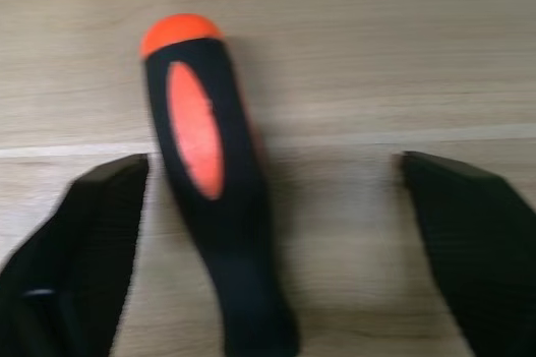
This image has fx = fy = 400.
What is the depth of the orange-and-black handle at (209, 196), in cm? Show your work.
Real span ≈ 2.3 cm
Opposite edges: (179, 206), (265, 179)
Span in pixels = √((265 − 179)² + (206 − 179)²) = 90 px
Distance = focal length × real span ÷ span in pixels = 400 × 2.3 ÷ 90 = 10.2 cm
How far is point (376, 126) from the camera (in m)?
0.117
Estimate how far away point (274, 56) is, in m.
0.125
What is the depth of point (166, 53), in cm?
10.2
